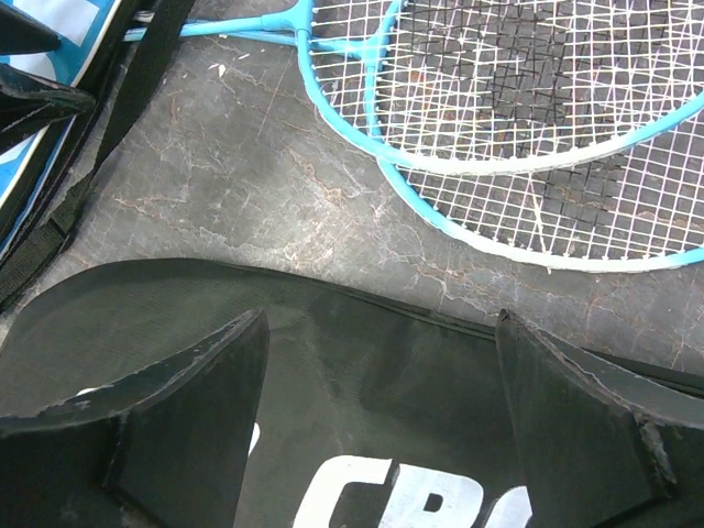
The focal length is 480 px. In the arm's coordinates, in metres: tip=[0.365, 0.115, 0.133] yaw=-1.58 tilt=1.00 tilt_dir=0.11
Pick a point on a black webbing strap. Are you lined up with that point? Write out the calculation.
Black webbing strap: at (28, 261)
Spot straight below the gripper: (417, 317)
Offset right in the image: about -0.265 m
Offset up in the image: about 0.037 m
Image right, in the arm's axes = (cos(yaw), sin(yaw)) = (cos(-1.58), sin(-1.58)) = (-0.009, -1.000)
Image up, in the arm's axes = (-sin(yaw), cos(yaw)) = (1.000, -0.009)
Move = offset right * image right + offset up * image up = -0.265 * (-0.009, -1.000) + 0.037 * (1.000, -0.009) = (0.039, 0.265) m
Goal = tip + move = (0.365, 0.115) + (0.039, 0.265) = (0.404, 0.380) m
Length of the move = sqrt(0.039^2 + 0.265^2) = 0.268 m
Lined up (within 0.02 m)? 0.268 >= 0.02, so no
